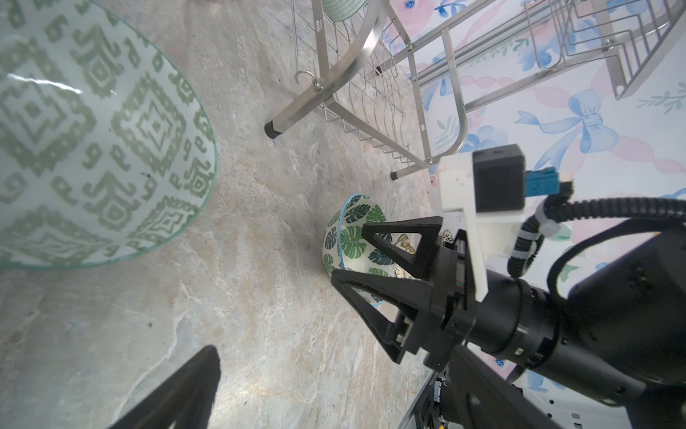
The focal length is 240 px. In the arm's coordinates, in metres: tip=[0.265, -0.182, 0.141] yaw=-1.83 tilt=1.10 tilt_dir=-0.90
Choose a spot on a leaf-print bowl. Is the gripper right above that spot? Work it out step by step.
Leaf-print bowl: pixel (351, 260)
Going straight down, the gripper lands at: (195, 336)
Offset right in the image ~ 0.179 m
Offset up in the image ~ 0.074 m
Image right, in the arm's axes = (cos(yaw), sin(yaw)) = (cos(-1.83), sin(-1.83)) = (-0.256, -0.967)
Image up, in the arm's axes = (-sin(yaw), cos(yaw)) = (0.967, -0.256)
Move = offset right * image right + offset up * image up = 0.179 * (-0.256, -0.967) + 0.074 * (0.967, -0.256) = (0.026, -0.192) m
New position = tip + move = (0.265, -0.182) + (0.026, -0.192) = (0.291, -0.374) m
Length of the move = sqrt(0.026**2 + (-0.192)**2) = 0.194 m
Lined up (within 0.02 m)? 0.194 >= 0.02, so no
